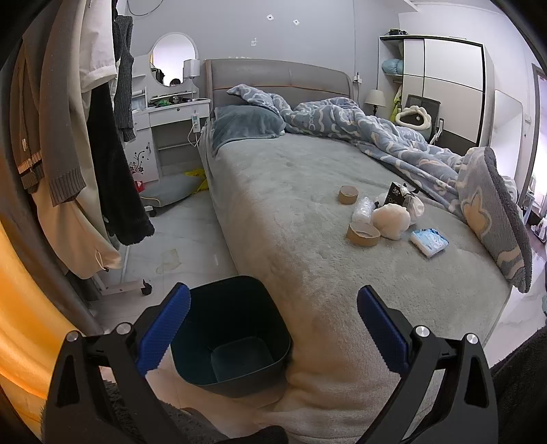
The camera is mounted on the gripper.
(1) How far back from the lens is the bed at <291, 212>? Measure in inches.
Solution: Around 16.4 inches.
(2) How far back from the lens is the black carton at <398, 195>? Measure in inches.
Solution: Around 13.6 inches.
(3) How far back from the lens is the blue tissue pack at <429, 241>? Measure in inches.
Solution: Around 11.2 inches.
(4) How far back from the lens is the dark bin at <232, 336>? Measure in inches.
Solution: Around 22.4 inches.
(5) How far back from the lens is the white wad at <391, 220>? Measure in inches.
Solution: Around 11.8 inches.
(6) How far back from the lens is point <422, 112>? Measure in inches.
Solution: Around 57.3 inches.
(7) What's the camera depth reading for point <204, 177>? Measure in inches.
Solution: Point <204, 177> sits about 61.0 inches away.
